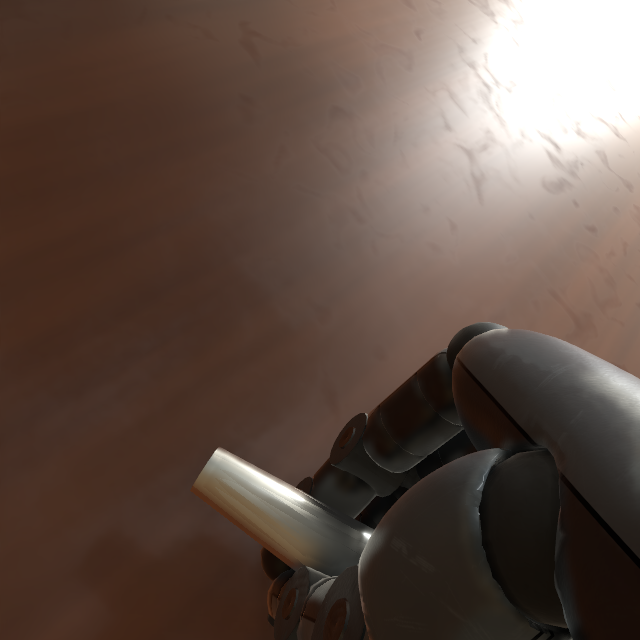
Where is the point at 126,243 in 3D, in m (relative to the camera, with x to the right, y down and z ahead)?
(-0.077, -0.030, 0.225)

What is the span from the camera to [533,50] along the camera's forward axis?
487 mm

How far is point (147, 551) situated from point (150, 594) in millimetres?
13

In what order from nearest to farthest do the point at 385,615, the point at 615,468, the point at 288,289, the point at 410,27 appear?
the point at 615,468 → the point at 385,615 → the point at 288,289 → the point at 410,27

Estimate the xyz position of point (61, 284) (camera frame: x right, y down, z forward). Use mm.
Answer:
(-93, -13, 206)

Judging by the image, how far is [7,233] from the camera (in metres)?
0.204

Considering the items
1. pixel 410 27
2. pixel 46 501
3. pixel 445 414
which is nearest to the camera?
pixel 445 414

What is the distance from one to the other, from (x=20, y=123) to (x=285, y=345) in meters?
0.138

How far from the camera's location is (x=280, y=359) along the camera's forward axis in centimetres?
23.6

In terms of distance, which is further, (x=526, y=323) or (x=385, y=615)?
(x=526, y=323)

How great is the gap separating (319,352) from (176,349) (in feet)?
0.205

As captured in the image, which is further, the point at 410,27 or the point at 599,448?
the point at 410,27

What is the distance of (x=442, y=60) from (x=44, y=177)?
0.978 feet

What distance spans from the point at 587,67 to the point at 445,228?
0.325m

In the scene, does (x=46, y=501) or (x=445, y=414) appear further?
(x=46, y=501)

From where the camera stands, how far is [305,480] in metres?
0.172

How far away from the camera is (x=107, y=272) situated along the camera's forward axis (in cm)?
21.6

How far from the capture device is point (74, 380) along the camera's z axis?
0.635 feet

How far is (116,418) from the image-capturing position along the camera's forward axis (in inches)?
7.67

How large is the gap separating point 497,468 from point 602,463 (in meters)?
0.018

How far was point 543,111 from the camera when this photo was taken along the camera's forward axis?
44.7 cm

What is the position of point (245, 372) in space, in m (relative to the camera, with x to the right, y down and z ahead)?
(-0.030, 0.021, 0.226)

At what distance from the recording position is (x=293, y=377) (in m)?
0.235
